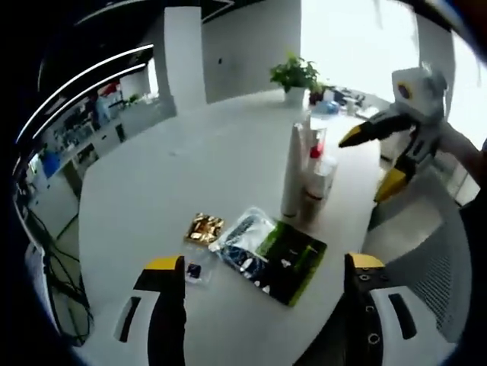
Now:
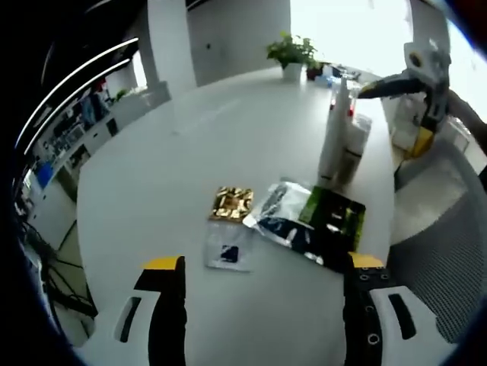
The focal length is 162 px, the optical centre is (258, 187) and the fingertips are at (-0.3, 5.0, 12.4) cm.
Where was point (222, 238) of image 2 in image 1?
[191, 258]
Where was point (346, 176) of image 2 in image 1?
[309, 215]
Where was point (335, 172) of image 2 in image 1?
[298, 211]
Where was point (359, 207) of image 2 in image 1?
[320, 245]
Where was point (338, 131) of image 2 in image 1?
[293, 175]
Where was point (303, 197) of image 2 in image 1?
[265, 230]
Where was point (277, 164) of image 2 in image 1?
[251, 196]
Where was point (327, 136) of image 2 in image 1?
[285, 178]
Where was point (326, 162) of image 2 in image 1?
[285, 202]
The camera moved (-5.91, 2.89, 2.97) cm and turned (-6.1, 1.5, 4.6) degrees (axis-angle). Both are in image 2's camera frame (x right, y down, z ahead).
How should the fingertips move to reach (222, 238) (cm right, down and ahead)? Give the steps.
Same point in image 1: (191, 258)
Lens distortion: too large to triangulate
Depth ≈ 21.0 cm
Right of the camera ≈ -4.9 cm
Down from the camera ≈ 6.9 cm
From the fingertips = (right, down, depth) - fingertips = (-4.9, 6.9, 21.0) - (-0.3, 5.0, 12.4) = (-4.6, 1.9, 8.6) cm
Between the fingers? no
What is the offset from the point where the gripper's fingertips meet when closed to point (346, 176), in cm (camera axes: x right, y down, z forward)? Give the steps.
Same point in image 1: (309, 215)
Lens distortion: too large to triangulate
Depth ≈ 21.6 cm
Right of the camera ≈ 13.2 cm
Down from the camera ≈ -1.7 cm
From the fingertips = (right, down, depth) - fingertips = (13.2, -1.7, 21.6) - (-0.3, 5.0, 12.4) = (13.5, -6.7, 9.2) cm
Between the fingers? no
